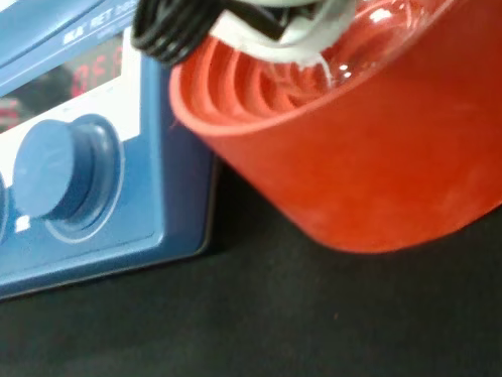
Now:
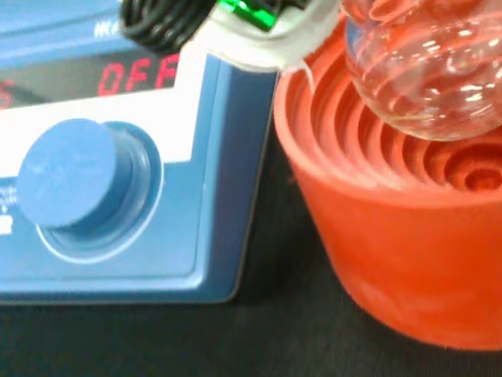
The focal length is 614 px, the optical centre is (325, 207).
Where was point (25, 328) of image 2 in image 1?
[66, 305]
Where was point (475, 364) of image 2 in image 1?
[402, 265]
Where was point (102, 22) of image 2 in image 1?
[70, 30]
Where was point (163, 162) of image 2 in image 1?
[122, 141]
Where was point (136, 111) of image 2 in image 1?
[100, 102]
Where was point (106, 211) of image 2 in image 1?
[79, 193]
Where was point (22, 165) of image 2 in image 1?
[15, 170]
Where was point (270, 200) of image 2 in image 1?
hidden
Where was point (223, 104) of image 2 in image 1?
[158, 78]
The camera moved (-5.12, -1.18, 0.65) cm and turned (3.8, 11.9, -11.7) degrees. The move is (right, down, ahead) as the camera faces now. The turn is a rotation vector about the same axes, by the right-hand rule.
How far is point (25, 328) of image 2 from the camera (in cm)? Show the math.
In image 1: (66, 305)
Lens distortion: small
Without the rotation = (66, 305) rotated by (-3.8, -11.9, 11.7) degrees = (-126, 286)
Disparity in x = -126 - 25 = -151 px
Pixels from centre = -126 - 325 = -451 px
Depth = (focal length * move right - pixels from centre * move ahead) / disparity = (614 * (-5.12) - (-451) * 0.65) / (-151) = (-3143.68 - (-293.15)) / (-151) = -2850.53 / (-151) = 18.9 cm
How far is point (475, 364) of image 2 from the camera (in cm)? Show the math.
In image 1: (402, 265)
Lens distortion: small
Without the rotation = (402, 265) rotated by (-3.8, -11.9, 11.7) degrees = (257, 308)
Disparity in x = 257 - 475 = -218 px
Pixels from centre = 257 - 325 = -68 px
Depth = (focal length * move right - pixels from centre * move ahead) / disparity = (614 * (-5.12) - (-68) * 0.65) / (-218) = (-3143.68 - (-44.2)) / (-218) = -3099.48 / (-218) = 14.2 cm
